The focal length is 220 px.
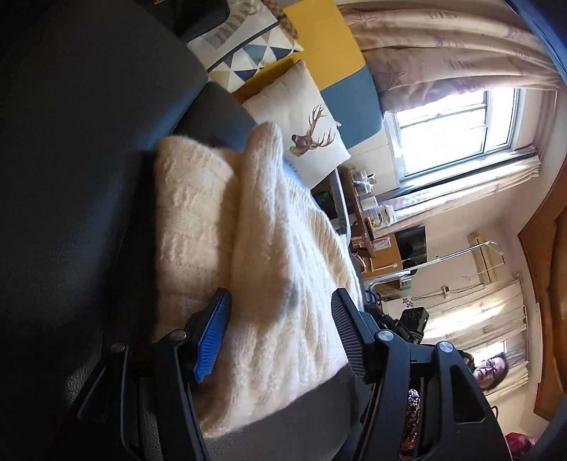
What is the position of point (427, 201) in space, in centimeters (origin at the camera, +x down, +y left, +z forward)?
(-28.6, -120.6, 145.9)

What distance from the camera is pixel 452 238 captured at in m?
2.47

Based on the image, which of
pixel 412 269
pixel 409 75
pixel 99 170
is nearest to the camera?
pixel 99 170

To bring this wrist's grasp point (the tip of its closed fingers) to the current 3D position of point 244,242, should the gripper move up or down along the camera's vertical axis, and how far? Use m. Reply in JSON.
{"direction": "up", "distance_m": 0.031}

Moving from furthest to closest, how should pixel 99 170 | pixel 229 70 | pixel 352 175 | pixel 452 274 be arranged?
pixel 452 274, pixel 352 175, pixel 229 70, pixel 99 170

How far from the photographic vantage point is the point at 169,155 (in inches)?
4.36

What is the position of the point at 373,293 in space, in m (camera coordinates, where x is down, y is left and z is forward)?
(0.496, -0.832, 1.750)

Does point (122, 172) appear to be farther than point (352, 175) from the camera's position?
No

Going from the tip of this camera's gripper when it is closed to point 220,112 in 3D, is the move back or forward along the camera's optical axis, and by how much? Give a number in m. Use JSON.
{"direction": "forward", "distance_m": 0.101}

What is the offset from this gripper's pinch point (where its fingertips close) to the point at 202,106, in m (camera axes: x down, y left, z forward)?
(-0.180, 0.086, 0.071)

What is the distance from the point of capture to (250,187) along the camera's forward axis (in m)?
0.15

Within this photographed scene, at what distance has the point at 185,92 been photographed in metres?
0.18

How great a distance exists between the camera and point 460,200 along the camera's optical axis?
4.391 feet

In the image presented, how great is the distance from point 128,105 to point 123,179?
6.7 cm

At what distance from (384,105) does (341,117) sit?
0.26m

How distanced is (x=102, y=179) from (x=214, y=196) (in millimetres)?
75

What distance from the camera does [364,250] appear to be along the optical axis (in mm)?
1509

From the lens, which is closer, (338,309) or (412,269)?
(338,309)

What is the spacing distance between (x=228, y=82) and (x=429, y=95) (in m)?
0.85

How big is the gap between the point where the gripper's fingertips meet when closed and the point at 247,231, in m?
0.04

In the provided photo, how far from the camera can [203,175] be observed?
0.417 ft

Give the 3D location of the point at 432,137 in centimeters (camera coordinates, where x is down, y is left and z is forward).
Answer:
(-74.4, -114.9, 121.3)

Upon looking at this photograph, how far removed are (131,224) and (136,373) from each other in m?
0.09

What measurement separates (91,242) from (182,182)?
6.3 cm

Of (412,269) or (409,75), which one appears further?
(412,269)

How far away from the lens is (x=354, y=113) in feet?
2.67

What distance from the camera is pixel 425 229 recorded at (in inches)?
86.27
